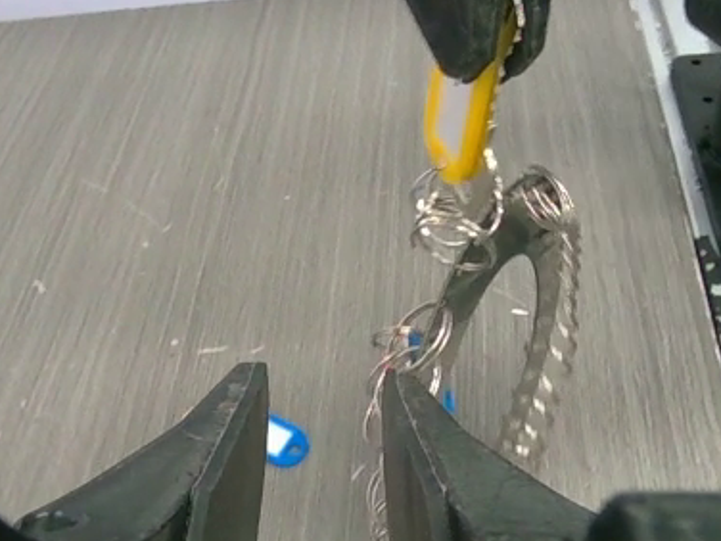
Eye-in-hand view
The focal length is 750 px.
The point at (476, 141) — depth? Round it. It's roughly 16 cm from the lens.
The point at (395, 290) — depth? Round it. It's roughly 43 cm from the lens.
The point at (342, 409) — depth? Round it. It's roughly 39 cm from the lens.
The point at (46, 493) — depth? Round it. It's roughly 38 cm from the lens.
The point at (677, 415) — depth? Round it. It's roughly 36 cm from the lens.
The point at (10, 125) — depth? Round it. It's roughly 60 cm from the lens.
